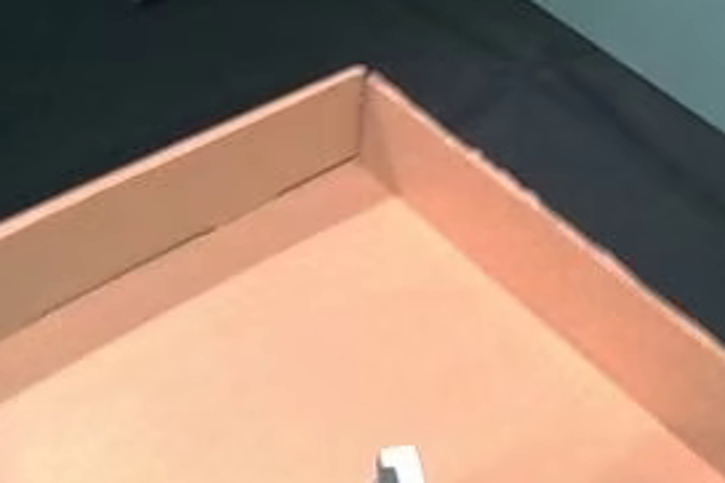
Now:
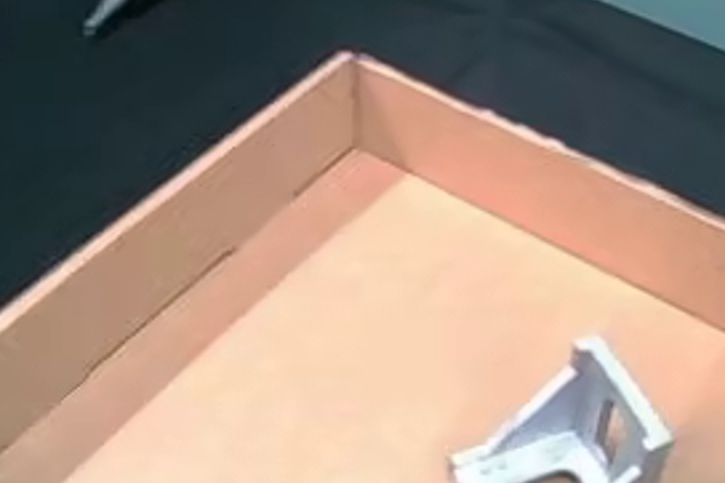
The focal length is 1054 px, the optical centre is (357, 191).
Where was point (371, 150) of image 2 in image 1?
[367, 166]
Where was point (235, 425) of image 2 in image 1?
[162, 394]
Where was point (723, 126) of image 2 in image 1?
[714, 218]
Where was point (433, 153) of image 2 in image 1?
[420, 182]
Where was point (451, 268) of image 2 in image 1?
[408, 294]
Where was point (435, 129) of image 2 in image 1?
[425, 159]
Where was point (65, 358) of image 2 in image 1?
[21, 296]
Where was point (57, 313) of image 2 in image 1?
[21, 252]
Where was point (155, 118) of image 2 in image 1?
[175, 92]
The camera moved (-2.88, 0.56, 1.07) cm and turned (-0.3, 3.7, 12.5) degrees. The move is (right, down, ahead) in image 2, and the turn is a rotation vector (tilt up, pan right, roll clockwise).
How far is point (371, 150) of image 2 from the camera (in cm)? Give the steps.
Match in image 1: (367, 166)
Lens distortion: small
Without the rotation = (367, 166) rotated by (0.3, -3.7, -12.5) degrees = (293, 166)
Parallax in x = 293 - 371 = -78 px
Pixels from centre = 293 - 357 = -64 px
Depth = (focal length * move right - pixels from centre * move ahead) / parallax = (1054 * (-2.88) - (-64) * 1.07) / (-78) = (-3035.52 - (-68.48)) / (-78) = -2967.04 / (-78) = 38.0 cm
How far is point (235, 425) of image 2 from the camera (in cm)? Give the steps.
Match in image 1: (162, 394)
Lens distortion: small
Without the rotation = (162, 394) rotated by (0.3, -3.7, -12.5) degrees = (140, 436)
Parallax in x = 140 - 235 = -95 px
Pixels from centre = 140 - 357 = -217 px
Depth = (focal length * move right - pixels from centre * move ahead) / parallax = (1054 * (-2.88) - (-217) * 1.07) / (-95) = (-3035.52 - (-232.19)) / (-95) = -2803.33 / (-95) = 29.5 cm
